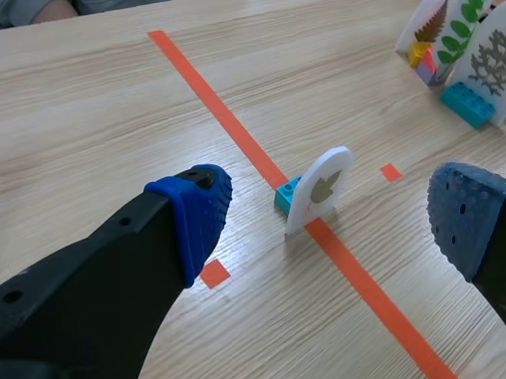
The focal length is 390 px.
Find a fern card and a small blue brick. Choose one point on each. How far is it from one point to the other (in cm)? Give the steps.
Fern card: pixel (500, 64), depth ≈ 48.0 cm
Small blue brick: pixel (458, 97), depth ≈ 51.4 cm
Gap in the image plane ≈ 5.3 cm
Depth gap = 51.4 − 48.0 = 3.4 cm
Distance = √(gap in the image plane² + depth gap²) = √(5.3² + 3.4²) = 6.3 cm
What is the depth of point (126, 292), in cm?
8.5
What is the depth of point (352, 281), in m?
0.339
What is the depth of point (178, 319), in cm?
29.1
